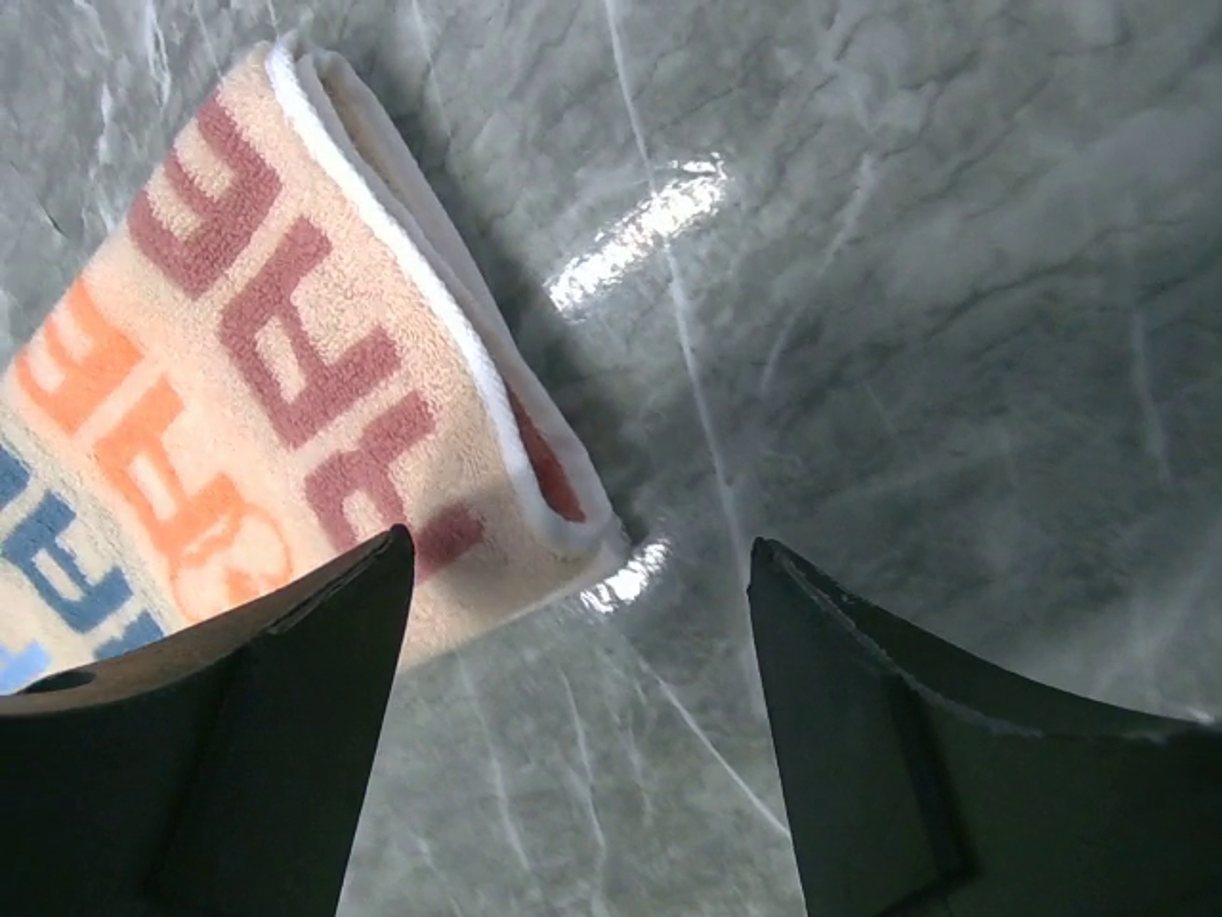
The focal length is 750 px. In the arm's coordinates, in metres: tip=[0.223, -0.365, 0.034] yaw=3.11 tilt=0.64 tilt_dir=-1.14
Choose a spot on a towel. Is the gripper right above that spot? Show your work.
Towel: at (277, 371)
Where the gripper would land: (578, 552)
Error right in the image ≈ -0.071 m
Error up in the image ≈ 0.032 m
Image right, in the arm's axes = (cos(yaw), sin(yaw)) = (cos(3.11), sin(3.11)) = (-1.000, 0.032)
Image up, in the arm's axes = (-sin(yaw), cos(yaw)) = (-0.032, -1.000)
Move = error right × image right + error up × image up = -0.071 × (-1.000, 0.032) + 0.032 × (-0.032, -1.000) = (0.070, -0.034) m
Target = tip + move = (0.223, -0.365) + (0.070, -0.034) = (0.293, -0.399) m
Distance to move = √(0.070² + (-0.034)²) = 0.078 m
Lined up (within 0.02 m)? 0.078 ≥ 0.02, so no
